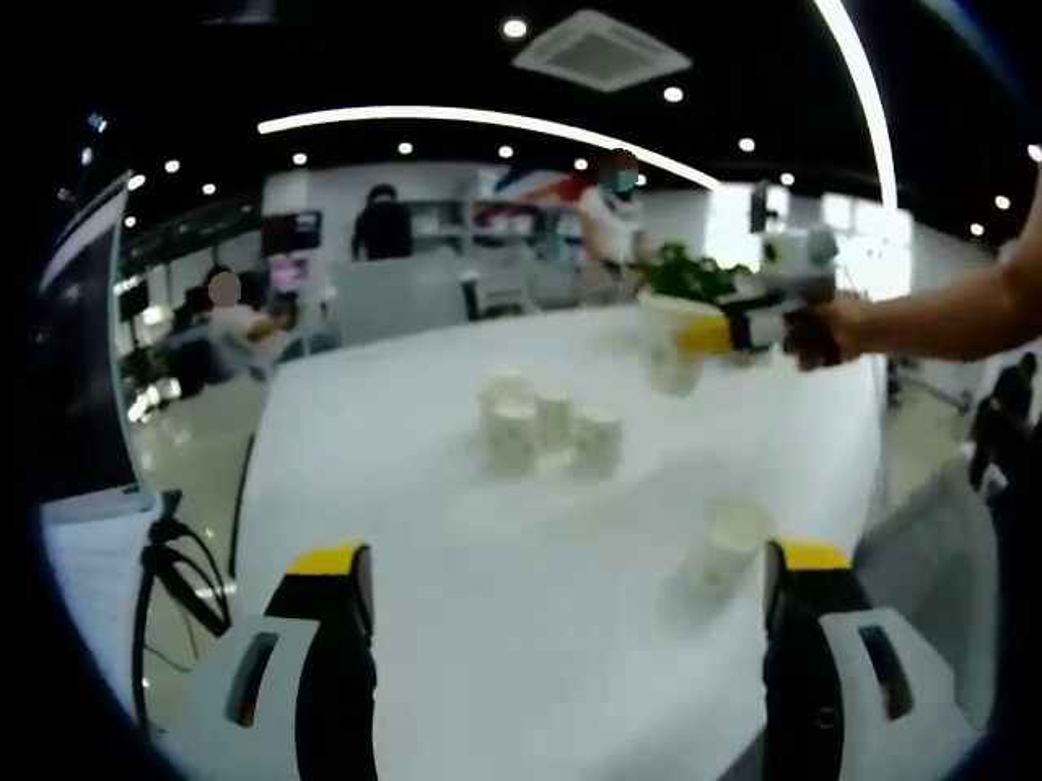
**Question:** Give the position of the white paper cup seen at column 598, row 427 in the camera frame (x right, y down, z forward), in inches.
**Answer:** (1.9, 1.2, 15.6)

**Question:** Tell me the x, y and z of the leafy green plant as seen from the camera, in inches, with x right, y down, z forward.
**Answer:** (11.8, -12.4, 31.8)

